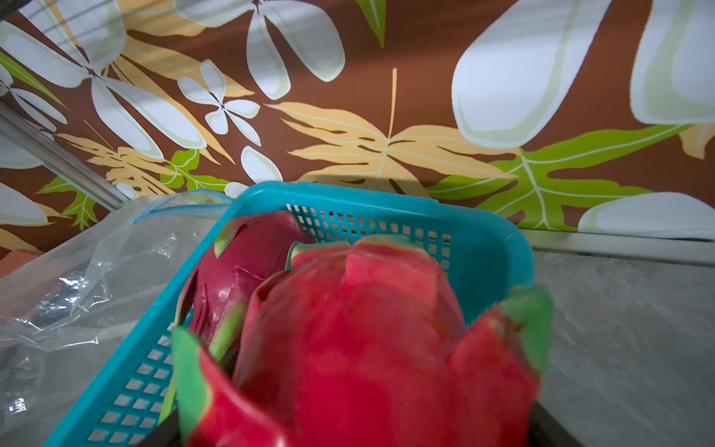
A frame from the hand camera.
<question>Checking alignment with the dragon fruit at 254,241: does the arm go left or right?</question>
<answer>left</answer>
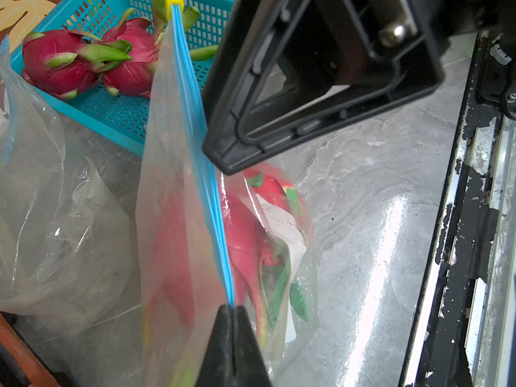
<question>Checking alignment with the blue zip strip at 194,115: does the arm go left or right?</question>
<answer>left</answer>
